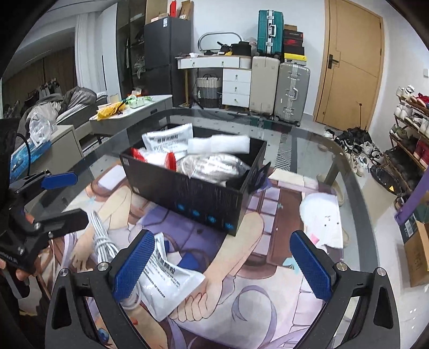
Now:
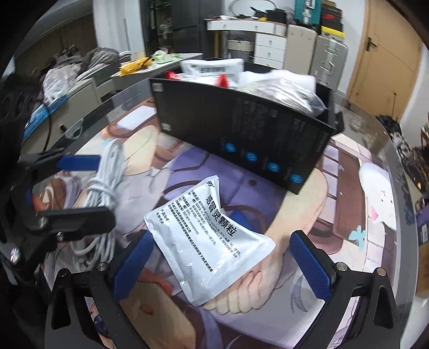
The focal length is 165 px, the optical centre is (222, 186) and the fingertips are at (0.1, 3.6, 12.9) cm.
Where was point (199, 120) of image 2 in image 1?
[157, 189]
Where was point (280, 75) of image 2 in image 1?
[216, 142]
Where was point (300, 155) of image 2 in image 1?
[226, 211]
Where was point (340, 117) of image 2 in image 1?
[262, 171]
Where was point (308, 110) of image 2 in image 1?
[232, 174]
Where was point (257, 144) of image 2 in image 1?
[197, 204]
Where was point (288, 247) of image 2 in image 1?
[226, 276]
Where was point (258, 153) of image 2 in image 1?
[199, 210]
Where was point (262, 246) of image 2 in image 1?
[193, 279]
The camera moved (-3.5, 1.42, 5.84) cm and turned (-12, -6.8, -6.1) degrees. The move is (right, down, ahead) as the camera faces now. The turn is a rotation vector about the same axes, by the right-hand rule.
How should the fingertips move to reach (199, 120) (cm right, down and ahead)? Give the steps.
Same point in image 1: (157, 189)
Lens distortion: too large to triangulate
Depth by eye ≈ 14.4 cm
Right of the camera ≈ -2.2 cm
Down from the camera ≈ -6.0 cm
Offset = (right, down, depth) - fingertips = (-2.2, -6.0, 14.4) - (0.1, 3.6, 12.9) = (-2.3, -9.6, 1.5) cm
Between the fingers? no
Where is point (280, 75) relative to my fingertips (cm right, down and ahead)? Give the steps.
Same point in image 1: (216, 142)
Lens distortion: too large to triangulate
Depth by eye ≈ 14.0 cm
Right of the camera ≈ 6.2 cm
Down from the camera ≈ -11.9 cm
Offset = (right, down, depth) - fingertips = (6.2, -11.9, 14.0) - (0.1, 3.6, 12.9) = (6.1, -15.5, 1.1) cm
Between the fingers? no
